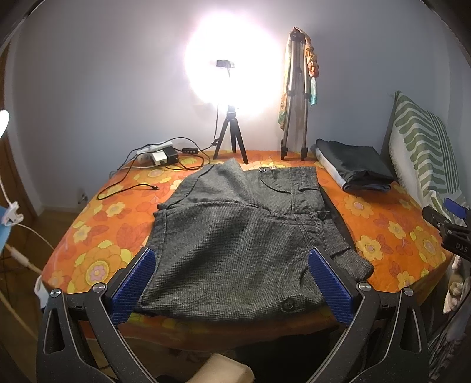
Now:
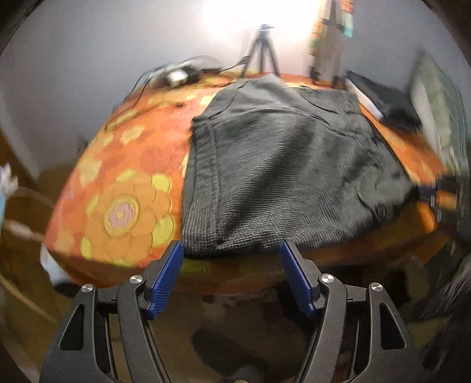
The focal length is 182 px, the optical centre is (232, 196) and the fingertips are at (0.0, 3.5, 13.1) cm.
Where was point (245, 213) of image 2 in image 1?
[168, 289]
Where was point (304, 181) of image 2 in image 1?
[225, 267]
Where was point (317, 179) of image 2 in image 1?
[238, 265]
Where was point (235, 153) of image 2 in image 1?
[177, 241]
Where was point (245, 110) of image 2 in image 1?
[197, 201]
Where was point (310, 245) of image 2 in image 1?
[208, 319]
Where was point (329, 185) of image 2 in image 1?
[247, 271]
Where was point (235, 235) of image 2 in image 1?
[156, 302]
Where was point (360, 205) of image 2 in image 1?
[277, 288]
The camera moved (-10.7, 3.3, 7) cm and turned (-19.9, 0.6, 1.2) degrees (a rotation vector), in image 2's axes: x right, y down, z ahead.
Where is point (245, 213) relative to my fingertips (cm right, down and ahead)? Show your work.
Same point in image 1: (168, 289)
Lens distortion: too large to triangulate
Depth by eye ≈ 18.8 cm
Right of the camera ≈ 1.3 cm
Down from the camera ≈ 1.9 cm
From the fingertips = (right, down, depth) − fingertips = (1.3, 1.9, 18.8) − (0.0, 3.5, 13.1) = (1.3, -1.6, 5.7) cm
Between the fingers? no
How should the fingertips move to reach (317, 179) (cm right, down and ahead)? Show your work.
Same point in image 1: (238, 265)
Lens distortion: too large to triangulate
Depth by eye ≈ 22.4 cm
Right of the camera ≈ 11.3 cm
Down from the camera ≈ -2.2 cm
From the fingertips = (right, down, depth) − fingertips = (11.3, -2.2, 22.4) − (0.0, 3.5, 13.1) = (11.3, -5.7, 9.3) cm
Between the fingers? no
